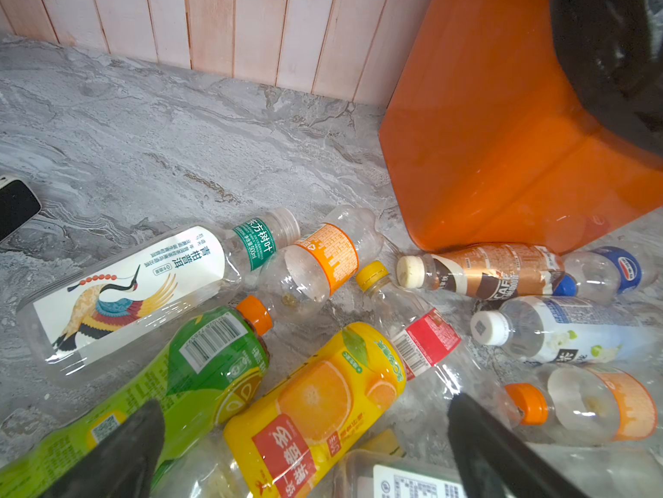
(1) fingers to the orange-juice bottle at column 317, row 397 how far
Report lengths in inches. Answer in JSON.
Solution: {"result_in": 4.1}
